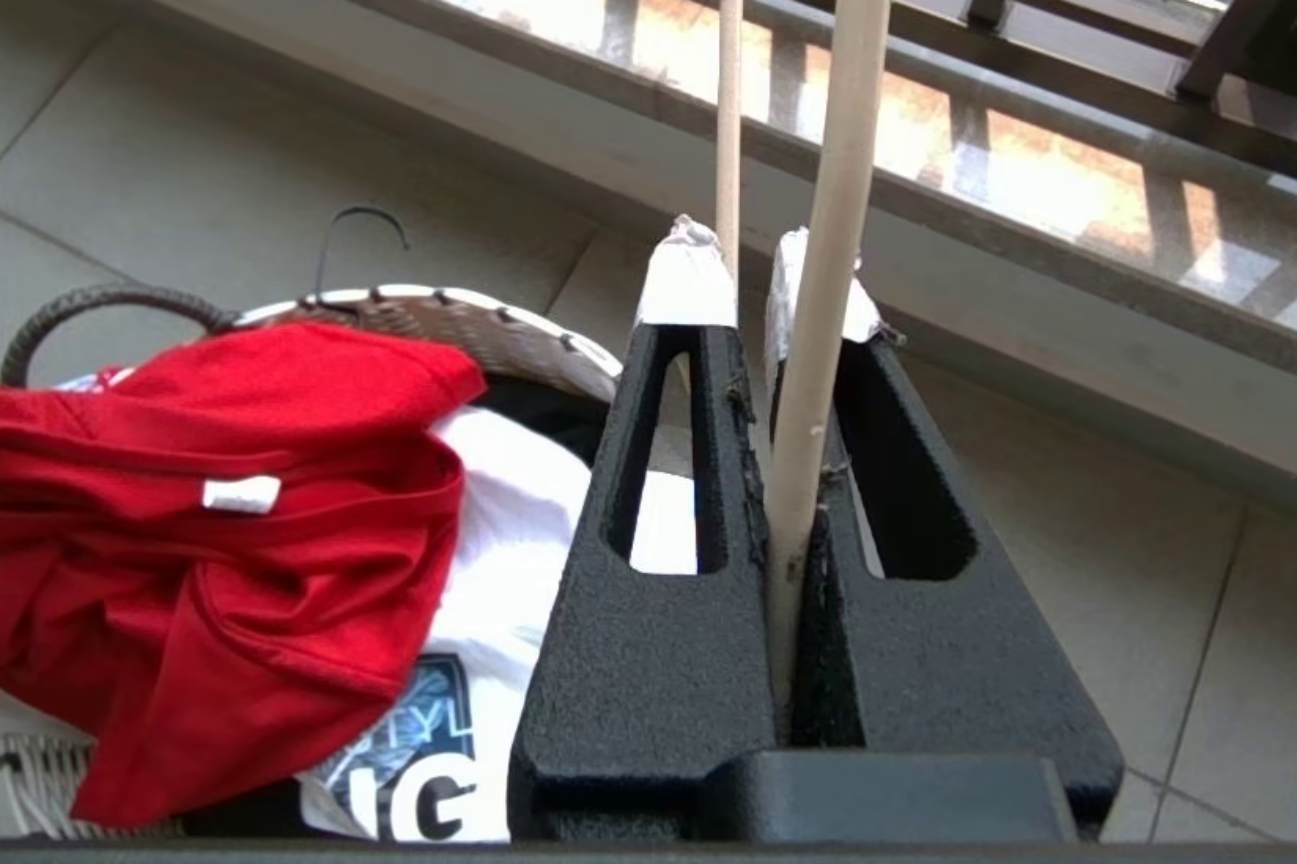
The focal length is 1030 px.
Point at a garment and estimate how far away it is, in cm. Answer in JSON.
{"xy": [206, 630], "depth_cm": 43.5}
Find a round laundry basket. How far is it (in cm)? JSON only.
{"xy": [513, 342], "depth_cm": 54.8}
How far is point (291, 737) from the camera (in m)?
0.441
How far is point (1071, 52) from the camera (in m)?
0.588
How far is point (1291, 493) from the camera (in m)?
0.757
